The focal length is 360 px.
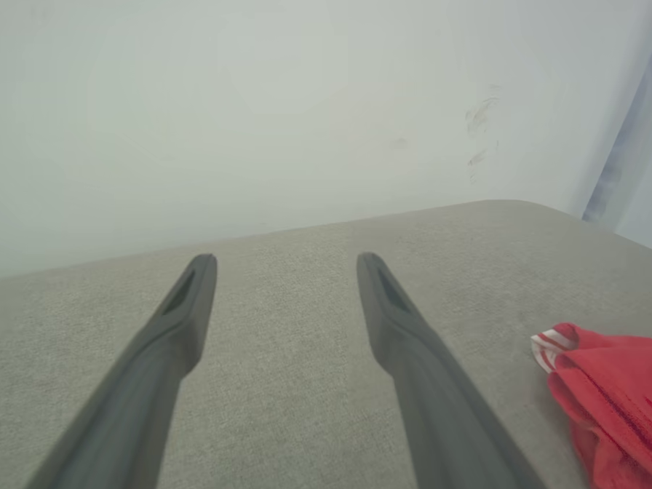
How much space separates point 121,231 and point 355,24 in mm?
482

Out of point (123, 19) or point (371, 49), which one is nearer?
point (123, 19)

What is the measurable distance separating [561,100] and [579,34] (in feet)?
0.432

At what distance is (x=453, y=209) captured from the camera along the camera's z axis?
0.549m

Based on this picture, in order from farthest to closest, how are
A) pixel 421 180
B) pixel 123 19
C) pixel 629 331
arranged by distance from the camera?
pixel 421 180 → pixel 123 19 → pixel 629 331

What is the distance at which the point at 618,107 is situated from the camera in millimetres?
914

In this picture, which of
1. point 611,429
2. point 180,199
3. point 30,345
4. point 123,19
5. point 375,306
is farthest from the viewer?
point 180,199

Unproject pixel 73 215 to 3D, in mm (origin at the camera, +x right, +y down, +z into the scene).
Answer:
(-366, -43, 487)

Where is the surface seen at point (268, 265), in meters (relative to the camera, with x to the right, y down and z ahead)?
(-0.061, 0.021, 0.375)

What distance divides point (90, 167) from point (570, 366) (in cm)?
57.3

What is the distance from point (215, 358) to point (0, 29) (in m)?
0.461

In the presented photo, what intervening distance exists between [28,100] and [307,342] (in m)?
0.459

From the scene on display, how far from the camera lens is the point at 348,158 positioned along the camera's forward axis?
648mm

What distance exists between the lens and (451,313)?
32.1cm

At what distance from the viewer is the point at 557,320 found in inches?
12.71

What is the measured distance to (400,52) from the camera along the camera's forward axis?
59.9cm

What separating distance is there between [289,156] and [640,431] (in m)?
0.524

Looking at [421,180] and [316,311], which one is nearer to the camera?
[316,311]

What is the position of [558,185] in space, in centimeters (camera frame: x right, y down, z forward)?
(60.3, -15.4, 95.8)

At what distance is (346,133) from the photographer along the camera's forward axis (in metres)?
0.624

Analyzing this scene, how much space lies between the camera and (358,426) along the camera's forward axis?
22.1 cm

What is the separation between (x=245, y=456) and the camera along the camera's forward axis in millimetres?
198

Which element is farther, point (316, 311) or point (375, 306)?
point (316, 311)
